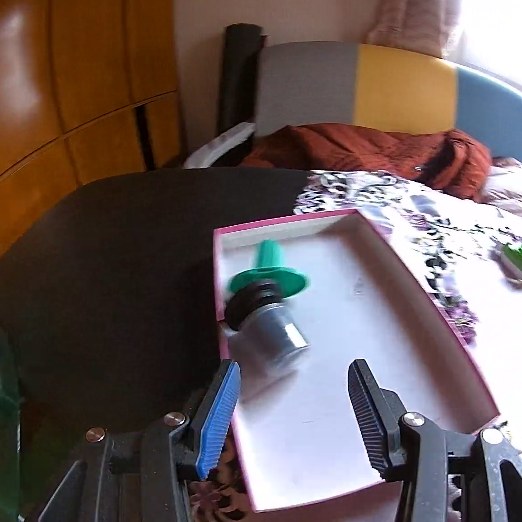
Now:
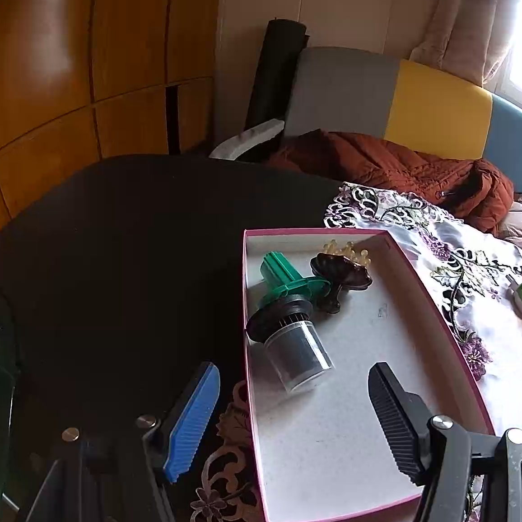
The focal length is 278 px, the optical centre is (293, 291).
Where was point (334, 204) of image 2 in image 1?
[305, 193]
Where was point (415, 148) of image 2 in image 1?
[385, 129]
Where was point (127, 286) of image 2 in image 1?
[112, 299]
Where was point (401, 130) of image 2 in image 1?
[369, 113]
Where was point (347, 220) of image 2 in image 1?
[318, 205]
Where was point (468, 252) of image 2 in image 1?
[446, 220]
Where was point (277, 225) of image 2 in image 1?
[250, 221]
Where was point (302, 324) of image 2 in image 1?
[273, 306]
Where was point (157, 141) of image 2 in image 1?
[132, 160]
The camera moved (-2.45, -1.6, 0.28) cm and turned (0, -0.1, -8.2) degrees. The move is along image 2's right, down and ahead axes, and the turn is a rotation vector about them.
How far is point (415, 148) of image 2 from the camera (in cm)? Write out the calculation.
In image 1: (385, 129)
Lens distortion: too large to triangulate
Estimated depth ~ 83.0 cm
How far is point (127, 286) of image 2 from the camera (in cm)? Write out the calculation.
In image 1: (112, 299)
Lens distortion: too large to triangulate
Estimated depth ~ 28.4 cm
